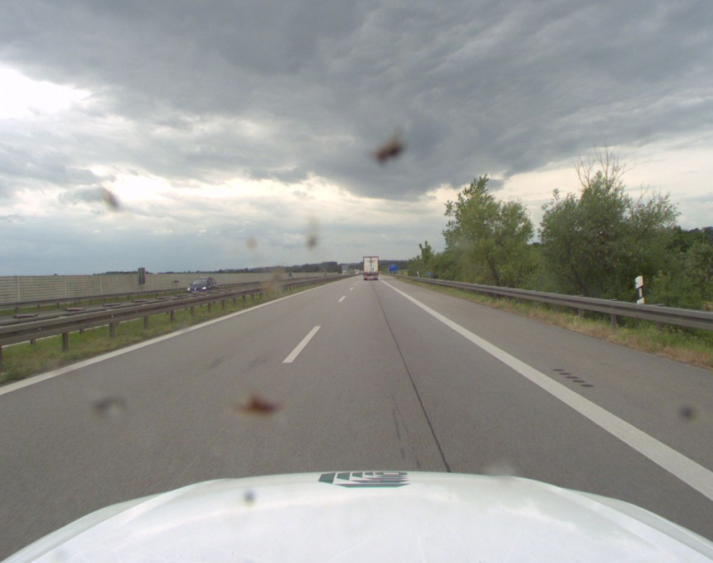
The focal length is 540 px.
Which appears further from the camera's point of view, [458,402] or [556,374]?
[556,374]

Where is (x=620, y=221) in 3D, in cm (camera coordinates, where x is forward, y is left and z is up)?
(2019, -987, 224)

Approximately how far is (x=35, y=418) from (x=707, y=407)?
278 inches

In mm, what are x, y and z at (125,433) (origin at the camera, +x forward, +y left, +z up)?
(5208, 2211, -1430)

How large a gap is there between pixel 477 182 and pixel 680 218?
29392 millimetres

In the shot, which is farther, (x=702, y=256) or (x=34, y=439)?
(x=702, y=256)

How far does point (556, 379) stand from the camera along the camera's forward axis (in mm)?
7214

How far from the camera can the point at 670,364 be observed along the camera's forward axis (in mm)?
8152

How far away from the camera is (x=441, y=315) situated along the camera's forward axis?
17732 mm

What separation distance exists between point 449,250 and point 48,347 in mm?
42106

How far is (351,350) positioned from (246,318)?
8699 mm

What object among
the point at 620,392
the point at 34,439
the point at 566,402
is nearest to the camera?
the point at 34,439

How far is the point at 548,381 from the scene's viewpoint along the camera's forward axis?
7.19 metres

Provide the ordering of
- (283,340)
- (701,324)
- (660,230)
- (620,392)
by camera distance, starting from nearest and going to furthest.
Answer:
(620,392) < (701,324) < (283,340) < (660,230)

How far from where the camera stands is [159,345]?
11.6 m

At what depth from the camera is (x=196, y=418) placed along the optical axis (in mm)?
5675

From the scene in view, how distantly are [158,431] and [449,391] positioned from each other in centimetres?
336

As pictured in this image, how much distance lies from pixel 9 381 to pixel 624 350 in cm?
988

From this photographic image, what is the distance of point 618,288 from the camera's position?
19851mm

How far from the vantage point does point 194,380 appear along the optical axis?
7696 mm

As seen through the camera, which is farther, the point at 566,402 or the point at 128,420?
the point at 566,402

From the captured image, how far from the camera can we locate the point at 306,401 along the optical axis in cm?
631

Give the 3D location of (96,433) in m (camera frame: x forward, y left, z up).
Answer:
(5.20, 2.48, -1.42)
